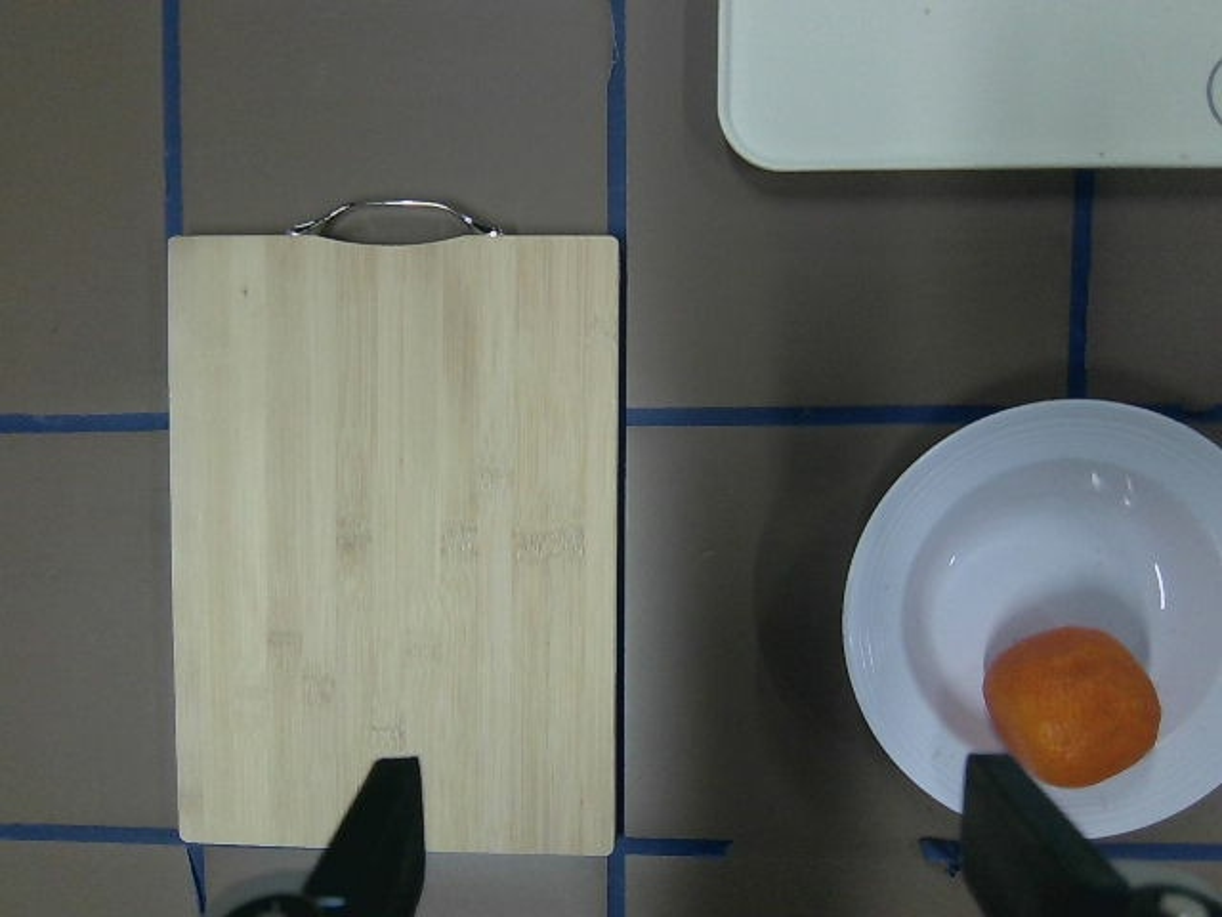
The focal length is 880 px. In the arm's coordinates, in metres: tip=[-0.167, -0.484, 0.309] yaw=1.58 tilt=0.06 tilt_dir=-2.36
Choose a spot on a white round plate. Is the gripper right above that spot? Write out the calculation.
White round plate: pixel (1058, 514)
Spot straight below the gripper: (664, 532)
Gap right in the image ≈ 0.203 m
Gap up in the image ≈ 0.009 m
Image right, in the arm's axes = (cos(yaw), sin(yaw)) = (cos(1.58), sin(1.58)) = (-0.009, 1.000)
Image up, in the arm's axes = (-sin(yaw), cos(yaw)) = (-1.000, -0.009)
Move = gap right * image right + gap up * image up = 0.203 * (-0.009, 1.000) + 0.009 * (-1.000, -0.009) = (-0.011, 0.203) m
Target = tip + move = (-0.167, -0.484) + (-0.011, 0.203) = (-0.178, -0.281) m
Length of the move = sqrt((-0.011)^2 + 0.203^2) = 0.203 m
Lined up (within 0.02 m)? 0.203 >= 0.02, so no
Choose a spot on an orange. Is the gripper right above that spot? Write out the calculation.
Orange: pixel (1075, 711)
Spot straight below the gripper: (664, 532)
Gap right in the image ≈ 0.184 m
Gap up in the image ≈ -0.073 m
Image right, in the arm's axes = (cos(yaw), sin(yaw)) = (cos(1.58), sin(1.58)) = (-0.009, 1.000)
Image up, in the arm's axes = (-sin(yaw), cos(yaw)) = (-1.000, -0.009)
Move = gap right * image right + gap up * image up = 0.184 * (-0.009, 1.000) + (-0.073) * (-1.000, -0.009) = (0.071, 0.185) m
Target = tip + move = (-0.167, -0.484) + (0.071, 0.185) = (-0.096, -0.299) m
Length of the move = sqrt(0.071^2 + 0.185^2) = 0.198 m
Lined up (within 0.02 m)? 0.198 >= 0.02, so no
